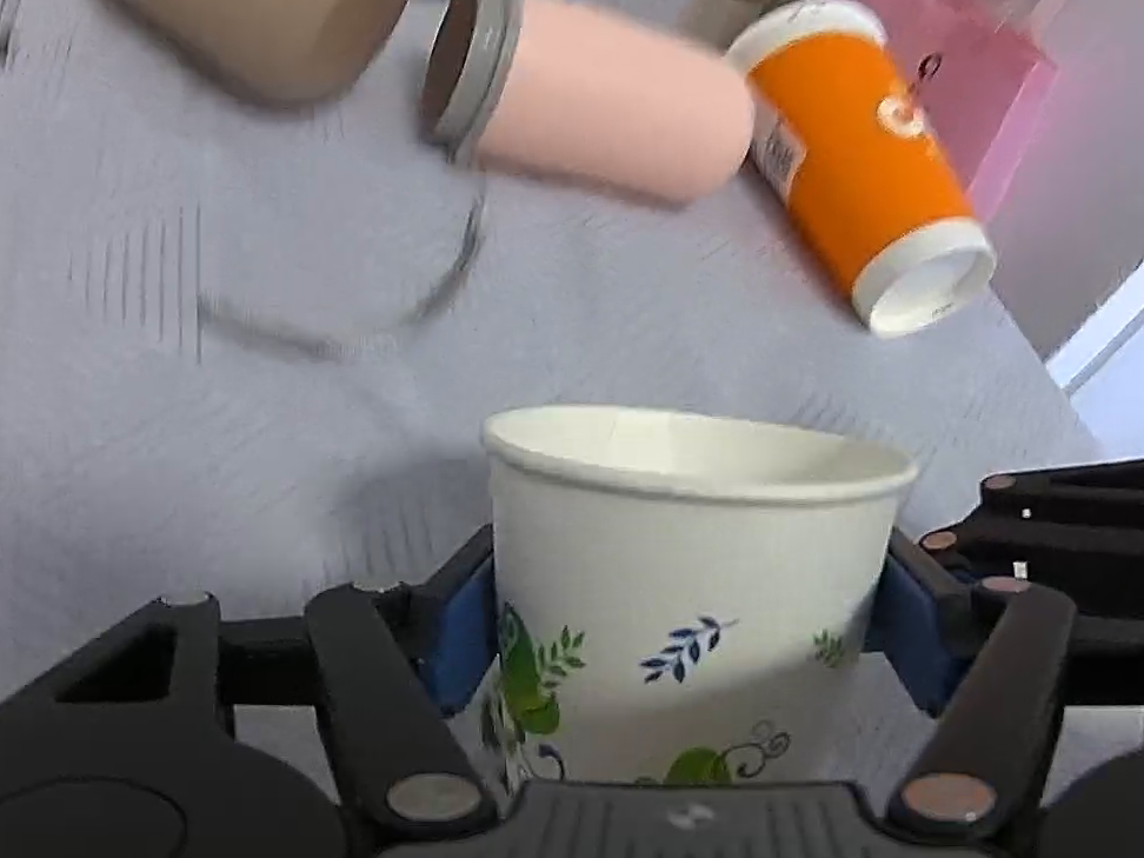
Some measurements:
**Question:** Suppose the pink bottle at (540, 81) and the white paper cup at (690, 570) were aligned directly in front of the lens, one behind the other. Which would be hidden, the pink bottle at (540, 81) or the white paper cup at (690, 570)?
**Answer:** the pink bottle

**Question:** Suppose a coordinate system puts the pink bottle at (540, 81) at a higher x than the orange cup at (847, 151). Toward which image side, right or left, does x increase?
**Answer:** left

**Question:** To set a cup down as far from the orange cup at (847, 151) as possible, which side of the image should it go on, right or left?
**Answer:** left

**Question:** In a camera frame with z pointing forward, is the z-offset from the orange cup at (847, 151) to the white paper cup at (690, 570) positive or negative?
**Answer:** negative

